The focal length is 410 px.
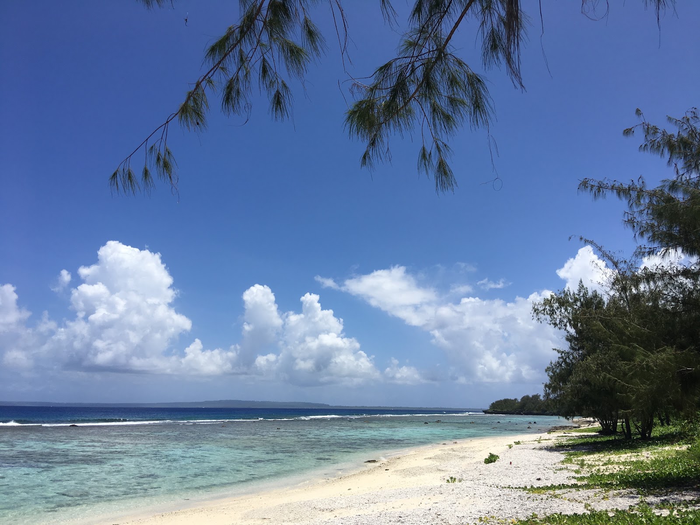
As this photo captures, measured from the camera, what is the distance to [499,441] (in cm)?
2852

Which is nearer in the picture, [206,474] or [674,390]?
[674,390]

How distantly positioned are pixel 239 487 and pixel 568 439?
63.6ft

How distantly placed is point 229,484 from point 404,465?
750 centimetres

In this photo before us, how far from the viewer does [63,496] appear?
12.6 meters

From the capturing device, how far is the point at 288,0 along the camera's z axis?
3.67m

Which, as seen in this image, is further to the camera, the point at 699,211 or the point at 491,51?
the point at 699,211

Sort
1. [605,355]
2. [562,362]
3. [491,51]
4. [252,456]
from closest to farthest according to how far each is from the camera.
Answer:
[491,51], [605,355], [562,362], [252,456]

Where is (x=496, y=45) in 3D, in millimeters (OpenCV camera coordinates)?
(1244, -1846, 3461)

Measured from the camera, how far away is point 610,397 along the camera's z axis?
1573cm

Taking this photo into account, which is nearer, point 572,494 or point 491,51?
point 491,51

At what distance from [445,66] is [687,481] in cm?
901

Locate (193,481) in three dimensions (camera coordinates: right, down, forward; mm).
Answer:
(-5967, 8331, 15492)

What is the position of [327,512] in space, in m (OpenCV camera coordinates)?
(-0.50, 5.67, 9.23)

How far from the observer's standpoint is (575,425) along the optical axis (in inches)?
1847

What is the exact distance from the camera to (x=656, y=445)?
47.0 feet

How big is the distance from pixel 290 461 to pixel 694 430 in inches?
680

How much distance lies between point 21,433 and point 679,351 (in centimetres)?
4512

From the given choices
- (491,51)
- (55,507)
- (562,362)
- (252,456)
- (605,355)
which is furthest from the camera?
(252,456)

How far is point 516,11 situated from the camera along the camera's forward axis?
2895 millimetres

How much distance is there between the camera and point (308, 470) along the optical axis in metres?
18.1

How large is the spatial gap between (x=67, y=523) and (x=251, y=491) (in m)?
5.42

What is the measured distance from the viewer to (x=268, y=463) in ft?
66.6
